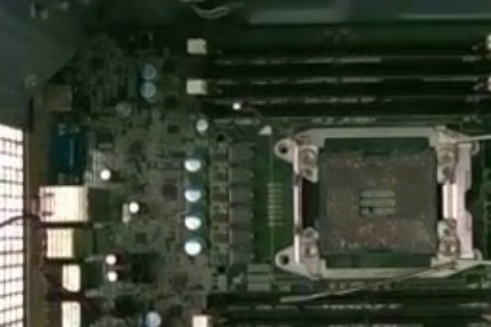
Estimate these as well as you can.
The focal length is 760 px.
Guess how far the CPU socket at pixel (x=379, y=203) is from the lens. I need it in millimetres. Looks like 381mm.
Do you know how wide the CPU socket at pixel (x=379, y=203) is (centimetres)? About 8.5cm, judging by the image.
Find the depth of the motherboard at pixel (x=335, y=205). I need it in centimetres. The camera is 38.1cm from the motherboard at pixel (x=335, y=205).
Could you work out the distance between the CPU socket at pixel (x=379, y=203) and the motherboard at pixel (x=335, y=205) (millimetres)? That's roughly 22mm.
